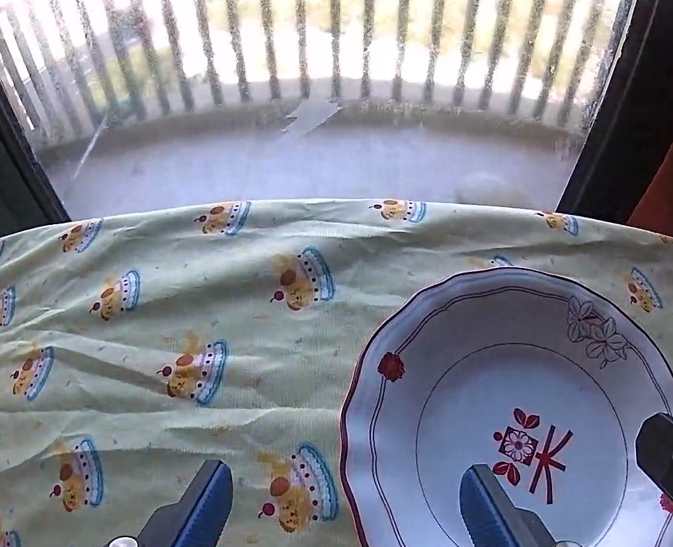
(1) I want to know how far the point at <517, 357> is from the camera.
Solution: About 190mm
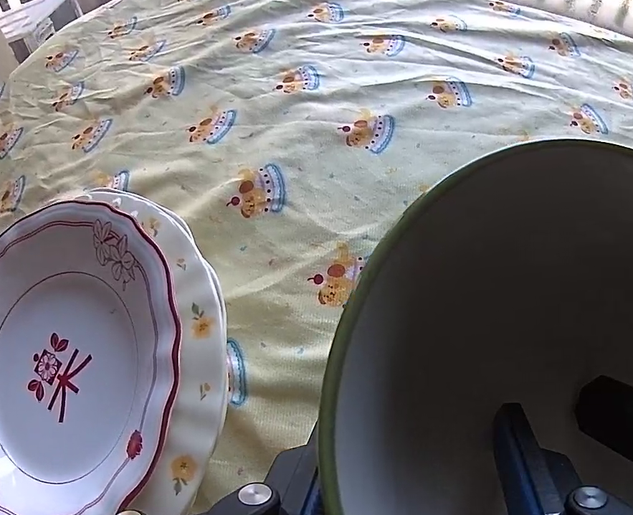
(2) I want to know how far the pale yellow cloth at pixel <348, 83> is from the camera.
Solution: About 325mm
